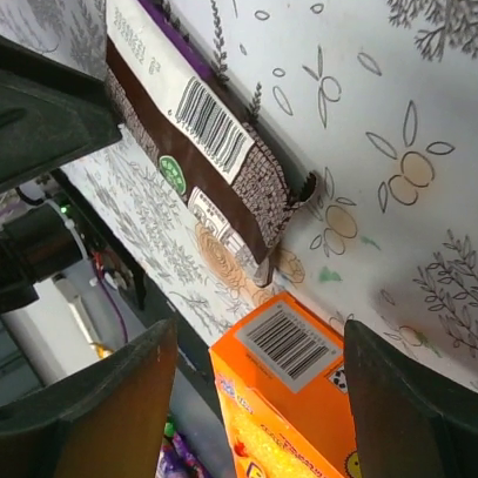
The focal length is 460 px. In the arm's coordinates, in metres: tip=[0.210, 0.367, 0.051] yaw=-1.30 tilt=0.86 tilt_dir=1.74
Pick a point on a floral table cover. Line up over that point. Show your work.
Floral table cover: pixel (463, 114)
Going straight down, the gripper lands at: (333, 277)
Error right in the picture ~ 0.029 m
Error up in the picture ~ 0.073 m
Picture right, in the arm's axes = (cos(yaw), sin(yaw)) = (cos(-1.30), sin(-1.30)) = (0.267, -0.964)
Picture up, in the arm's axes = (-sin(yaw), cos(yaw)) = (0.964, 0.267)
Move = error right * picture right + error up * picture up = 0.029 * (0.267, -0.964) + 0.073 * (0.964, 0.267) = (0.078, -0.008) m
Target = tip + move = (0.210, 0.367) + (0.078, -0.008) = (0.288, 0.359) m
Length of the move = sqrt(0.078**2 + (-0.008)**2) = 0.078 m
Lined up to begin with (within 0.02 m)? 0.078 >= 0.02, so no
